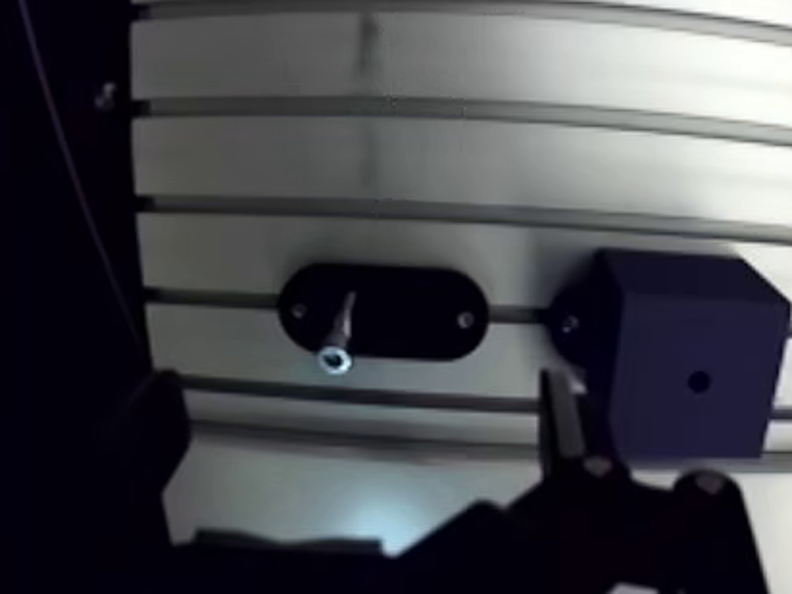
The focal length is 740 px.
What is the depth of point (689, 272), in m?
0.324
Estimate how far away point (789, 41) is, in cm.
32.3
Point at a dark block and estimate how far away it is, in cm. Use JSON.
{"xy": [675, 341], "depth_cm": 29.5}
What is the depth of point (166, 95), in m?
0.331
